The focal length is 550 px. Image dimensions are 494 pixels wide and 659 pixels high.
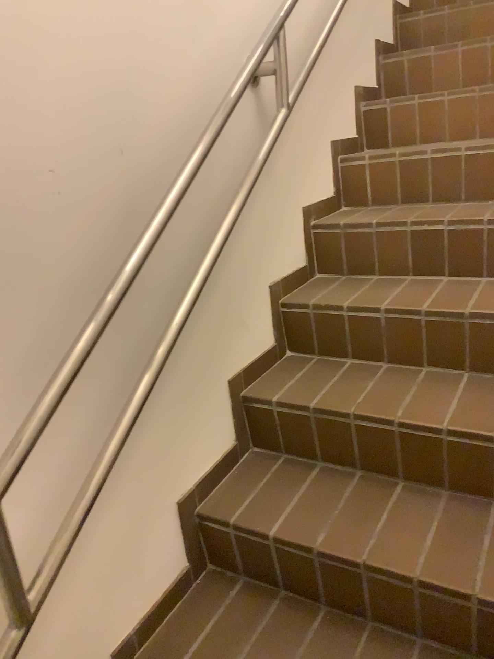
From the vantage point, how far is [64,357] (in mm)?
949

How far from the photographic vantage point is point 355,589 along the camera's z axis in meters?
1.17

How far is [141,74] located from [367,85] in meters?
1.41

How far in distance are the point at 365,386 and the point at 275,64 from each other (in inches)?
36.2

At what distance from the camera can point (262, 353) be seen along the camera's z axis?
160 cm

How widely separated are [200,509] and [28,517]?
1.63ft

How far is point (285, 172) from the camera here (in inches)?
64.6

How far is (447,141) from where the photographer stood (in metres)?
1.99

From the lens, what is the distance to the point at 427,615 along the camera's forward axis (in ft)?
3.62

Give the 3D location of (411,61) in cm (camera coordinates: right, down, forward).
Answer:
(70, -110, 232)

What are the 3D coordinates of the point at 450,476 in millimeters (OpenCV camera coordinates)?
(476, 358, 1274)

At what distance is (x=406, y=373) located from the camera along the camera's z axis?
4.85ft

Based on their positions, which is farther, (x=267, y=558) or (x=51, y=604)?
(x=267, y=558)

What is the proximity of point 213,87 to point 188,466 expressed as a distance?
0.90 metres

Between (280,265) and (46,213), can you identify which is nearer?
(46,213)

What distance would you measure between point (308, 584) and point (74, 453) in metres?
0.64

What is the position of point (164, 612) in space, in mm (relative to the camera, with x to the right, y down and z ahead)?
(-183, 654, 1234)

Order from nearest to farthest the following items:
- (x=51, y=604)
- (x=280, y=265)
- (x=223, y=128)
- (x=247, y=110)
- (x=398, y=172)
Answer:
(x=51, y=604) → (x=223, y=128) → (x=247, y=110) → (x=280, y=265) → (x=398, y=172)

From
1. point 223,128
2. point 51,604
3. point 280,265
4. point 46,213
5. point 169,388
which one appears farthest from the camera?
point 280,265

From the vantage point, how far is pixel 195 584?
4.33 ft

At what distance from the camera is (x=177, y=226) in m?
1.21

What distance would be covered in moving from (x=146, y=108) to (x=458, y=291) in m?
0.95

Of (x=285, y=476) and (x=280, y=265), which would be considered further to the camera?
(x=280, y=265)
